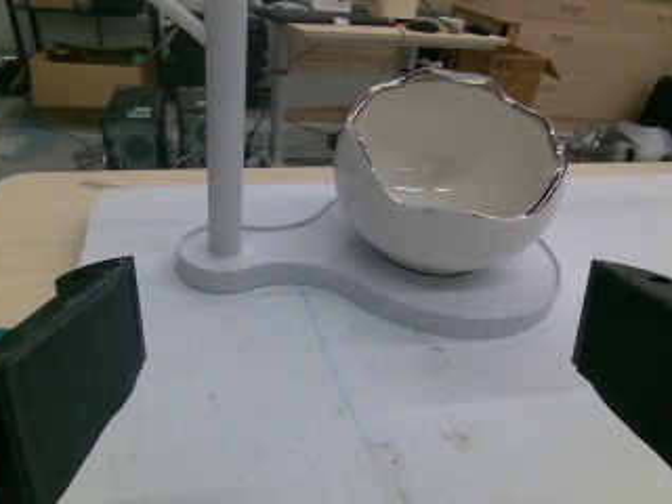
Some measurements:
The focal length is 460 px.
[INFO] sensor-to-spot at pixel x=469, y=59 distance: 208.9 cm
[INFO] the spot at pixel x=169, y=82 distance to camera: 248.3 cm
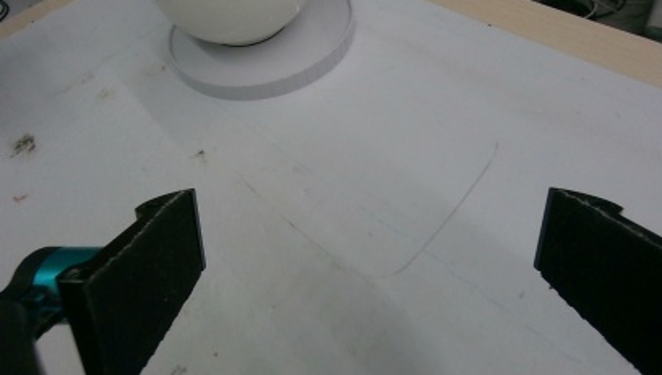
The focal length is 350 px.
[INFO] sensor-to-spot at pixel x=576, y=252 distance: 8.1 cm
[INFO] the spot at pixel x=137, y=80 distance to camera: 31.2 cm
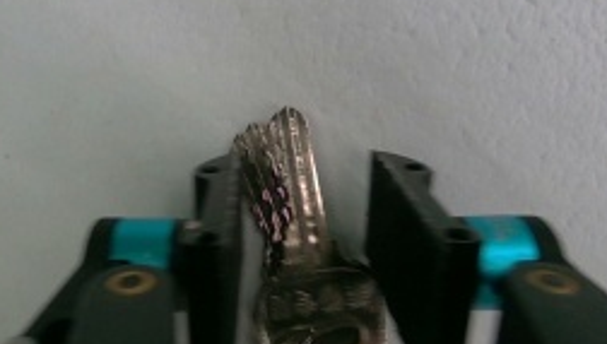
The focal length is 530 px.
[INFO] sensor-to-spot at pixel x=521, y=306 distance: 6.6 cm
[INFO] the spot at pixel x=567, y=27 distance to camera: 11.6 cm
